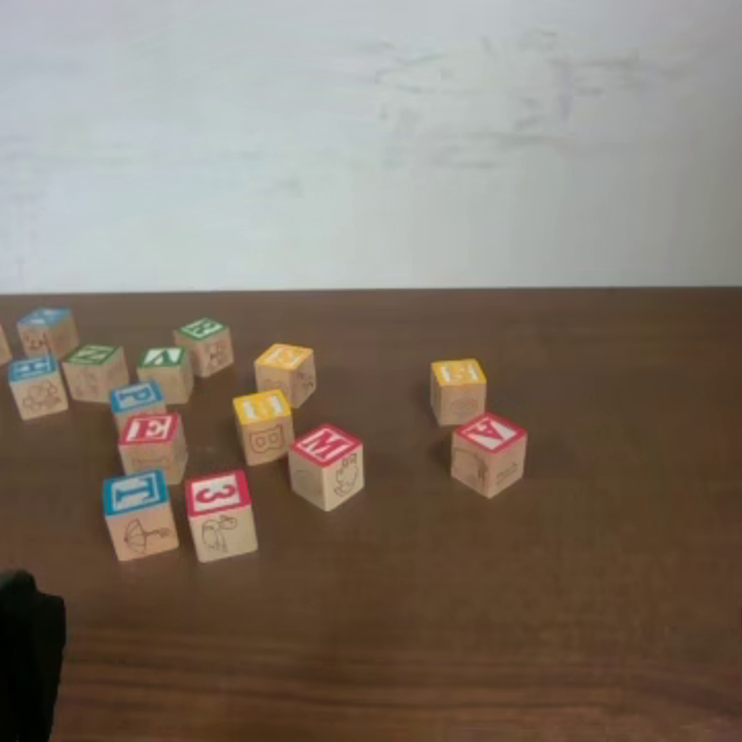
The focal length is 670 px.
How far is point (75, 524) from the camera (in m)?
0.36
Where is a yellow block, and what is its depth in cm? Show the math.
Position in the image: (262, 405)
Opposite edges: (237, 412), (285, 401)
Span in the image = sqrt((285 - 237)^2 + (412 - 401)^2) = 49 px
Actual span: about 2.9 cm
Depth = focal length * actual span / span in the image = 670 * 2.9 / 49 = 39.7 cm
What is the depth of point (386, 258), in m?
0.61
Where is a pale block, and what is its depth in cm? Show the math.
Position in the image: (487, 440)
Opposite edges: (482, 493), (493, 415)
Span in the image = sqrt((493 - 482)^2 + (493 - 415)^2) = 79 px
Actual span: about 4.3 cm
Depth = focal length * actual span / span in the image = 670 * 4.3 / 79 = 36.5 cm
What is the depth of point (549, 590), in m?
0.31
